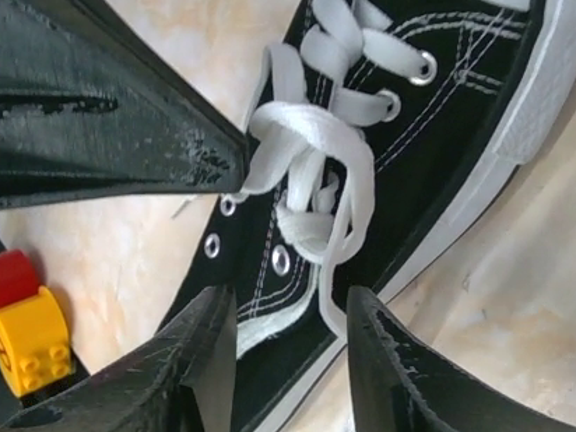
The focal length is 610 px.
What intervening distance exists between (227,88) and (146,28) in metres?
0.070

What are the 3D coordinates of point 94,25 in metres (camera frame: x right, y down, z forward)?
(-0.044, -0.044, 0.139)

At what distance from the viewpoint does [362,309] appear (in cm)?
12.5

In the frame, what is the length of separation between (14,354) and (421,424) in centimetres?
31.6

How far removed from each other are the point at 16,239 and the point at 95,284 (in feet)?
0.312

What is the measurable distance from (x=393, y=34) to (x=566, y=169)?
0.065 meters

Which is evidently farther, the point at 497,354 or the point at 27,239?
the point at 27,239

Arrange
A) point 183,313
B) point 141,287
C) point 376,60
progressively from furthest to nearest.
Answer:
1. point 141,287
2. point 376,60
3. point 183,313

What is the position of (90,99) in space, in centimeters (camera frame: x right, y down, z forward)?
(-4.6, -2.7, 14.3)

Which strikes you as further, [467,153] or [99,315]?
[99,315]

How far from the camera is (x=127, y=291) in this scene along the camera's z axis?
31.7 centimetres

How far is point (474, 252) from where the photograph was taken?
0.637 feet

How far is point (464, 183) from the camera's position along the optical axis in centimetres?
17.1

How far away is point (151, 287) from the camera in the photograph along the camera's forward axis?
0.995 ft

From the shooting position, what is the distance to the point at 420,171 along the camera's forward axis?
177 millimetres

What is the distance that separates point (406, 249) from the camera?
18.2 cm

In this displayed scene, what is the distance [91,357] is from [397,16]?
259 millimetres

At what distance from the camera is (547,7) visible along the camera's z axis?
0.498 feet

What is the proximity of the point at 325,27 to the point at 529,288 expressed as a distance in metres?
0.100

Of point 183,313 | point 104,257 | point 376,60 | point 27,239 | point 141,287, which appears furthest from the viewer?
point 27,239

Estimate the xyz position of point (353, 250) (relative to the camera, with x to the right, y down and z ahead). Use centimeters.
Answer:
(1.8, 1.0, 16.7)

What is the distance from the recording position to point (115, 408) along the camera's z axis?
0.076 metres

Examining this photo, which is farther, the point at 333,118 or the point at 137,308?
the point at 137,308
